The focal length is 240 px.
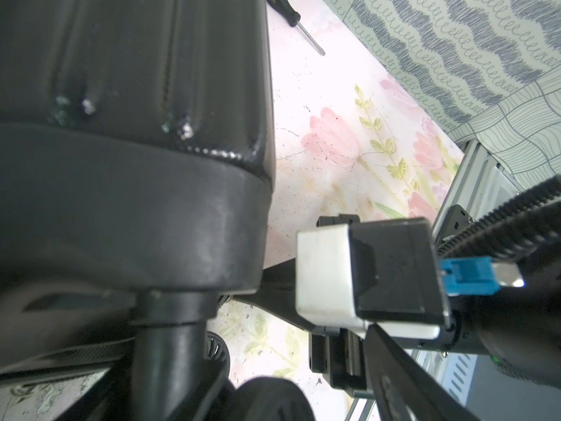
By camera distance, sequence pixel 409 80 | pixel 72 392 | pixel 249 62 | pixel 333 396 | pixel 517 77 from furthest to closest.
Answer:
pixel 409 80
pixel 517 77
pixel 333 396
pixel 72 392
pixel 249 62

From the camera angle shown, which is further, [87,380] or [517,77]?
[517,77]

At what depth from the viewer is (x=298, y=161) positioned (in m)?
0.342

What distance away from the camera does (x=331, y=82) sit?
425 mm

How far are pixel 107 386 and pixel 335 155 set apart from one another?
362 millimetres

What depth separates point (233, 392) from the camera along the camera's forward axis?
0.063 metres

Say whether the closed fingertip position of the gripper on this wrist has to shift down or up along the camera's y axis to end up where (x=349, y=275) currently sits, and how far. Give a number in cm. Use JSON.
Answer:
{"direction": "up", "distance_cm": 2.9}

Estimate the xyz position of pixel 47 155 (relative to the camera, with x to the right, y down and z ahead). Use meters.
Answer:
(-0.051, -0.011, 0.048)

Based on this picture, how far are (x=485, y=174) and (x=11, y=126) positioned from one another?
0.670 metres

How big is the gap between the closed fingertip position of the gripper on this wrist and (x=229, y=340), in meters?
0.166

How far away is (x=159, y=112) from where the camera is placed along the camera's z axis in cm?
5.5

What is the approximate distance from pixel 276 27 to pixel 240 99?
44.4 cm

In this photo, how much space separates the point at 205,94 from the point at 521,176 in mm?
704

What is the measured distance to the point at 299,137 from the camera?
0.358 m

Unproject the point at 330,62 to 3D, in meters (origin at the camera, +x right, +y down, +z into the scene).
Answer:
(0.093, -0.258, 0.443)

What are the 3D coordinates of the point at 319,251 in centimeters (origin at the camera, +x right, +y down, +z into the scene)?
(1.3, 1.3, 8.3)

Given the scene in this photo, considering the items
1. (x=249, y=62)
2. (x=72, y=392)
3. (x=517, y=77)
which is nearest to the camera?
(x=249, y=62)

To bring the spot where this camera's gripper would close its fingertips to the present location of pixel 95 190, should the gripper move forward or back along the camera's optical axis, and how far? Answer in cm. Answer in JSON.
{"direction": "back", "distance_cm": 4.6}

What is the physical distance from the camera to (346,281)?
0.077 metres

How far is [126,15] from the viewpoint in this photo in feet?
0.187

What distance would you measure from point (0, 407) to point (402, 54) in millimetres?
748

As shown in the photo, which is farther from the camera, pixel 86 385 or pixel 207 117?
pixel 86 385

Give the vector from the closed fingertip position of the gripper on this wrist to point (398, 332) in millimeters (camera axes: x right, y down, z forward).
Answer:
(46, -10, -13)

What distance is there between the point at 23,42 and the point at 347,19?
66.4 cm

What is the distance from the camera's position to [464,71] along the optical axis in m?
0.480

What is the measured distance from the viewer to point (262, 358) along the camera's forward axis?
9.64 inches
